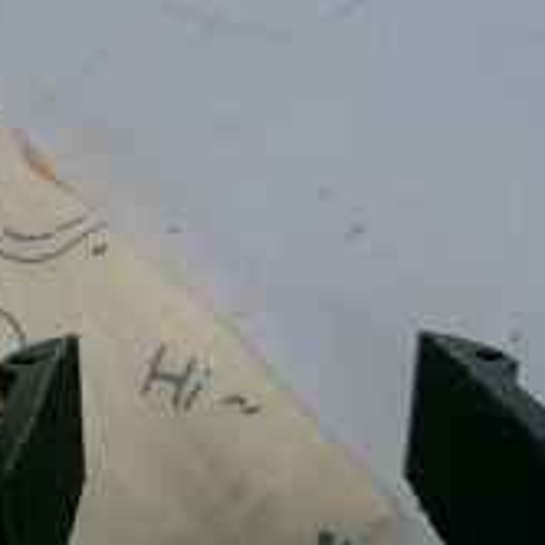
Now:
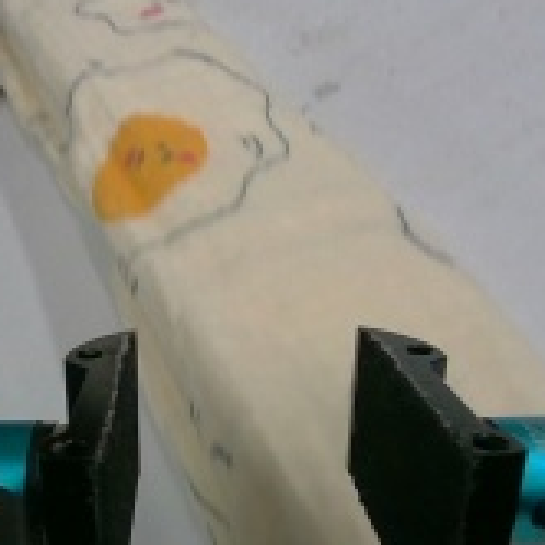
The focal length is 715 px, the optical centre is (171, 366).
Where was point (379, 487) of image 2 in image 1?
on the gripper
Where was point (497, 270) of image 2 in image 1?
hidden
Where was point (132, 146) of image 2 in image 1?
moved
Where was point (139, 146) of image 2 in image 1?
moved
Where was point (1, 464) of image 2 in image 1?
on the gripper
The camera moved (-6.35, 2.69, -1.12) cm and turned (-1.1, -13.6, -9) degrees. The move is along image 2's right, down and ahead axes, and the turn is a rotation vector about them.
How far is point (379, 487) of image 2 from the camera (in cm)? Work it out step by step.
Match in image 1: it moves with the camera, so can't triangulate
Depth ≈ 9.8 cm
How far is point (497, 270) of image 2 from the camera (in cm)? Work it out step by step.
Match in image 1: hidden, so can't triangulate
Depth ≈ 17.1 cm
